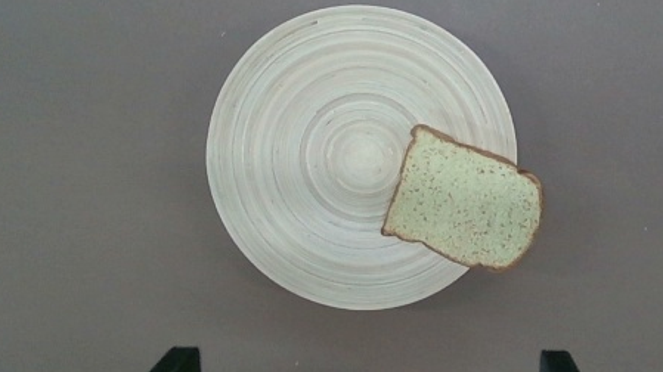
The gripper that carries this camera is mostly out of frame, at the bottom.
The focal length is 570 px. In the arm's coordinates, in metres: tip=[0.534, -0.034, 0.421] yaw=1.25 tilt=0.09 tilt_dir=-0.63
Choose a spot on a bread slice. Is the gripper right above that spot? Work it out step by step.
Bread slice: pixel (465, 204)
Where the gripper would land: (410, 135)
Error right in the image ≈ 0.053 m
Error up in the image ≈ -0.060 m
Image right, in the arm's axes = (cos(yaw), sin(yaw)) = (cos(1.25), sin(1.25)) = (0.315, 0.949)
Image up, in the arm's axes = (-sin(yaw), cos(yaw)) = (-0.949, 0.315)
Move = error right × image right + error up × image up = 0.053 × (0.315, 0.949) + (-0.060) × (-0.949, 0.315) = (0.074, 0.031) m
Goal = tip + move = (0.534, -0.034) + (0.074, 0.031) = (0.608, -0.003) m
Distance to move = √(0.074² + 0.031²) = 0.080 m
Lined up (within 0.02 m)? 0.080 ≥ 0.02, so no
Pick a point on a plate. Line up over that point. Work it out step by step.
Plate: pixel (318, 109)
Where the gripper would land: (410, 135)
Error right in the image ≈ -0.090 m
Error up in the image ≈ 0.028 m
Image right, in the arm's axes = (cos(yaw), sin(yaw)) = (cos(1.25), sin(1.25)) = (0.315, 0.949)
Image up, in the arm's axes = (-sin(yaw), cos(yaw)) = (-0.949, 0.315)
Move = error right × image right + error up × image up = -0.090 × (0.315, 0.949) + 0.028 × (-0.949, 0.315) = (-0.055, -0.077) m
Goal = tip + move = (0.534, -0.034) + (-0.055, -0.077) = (0.479, -0.111) m
Distance to move = √((-0.055)² + (-0.077)²) = 0.095 m
Already lined up (within 0.02 m)? 0.095 ≥ 0.02, so no
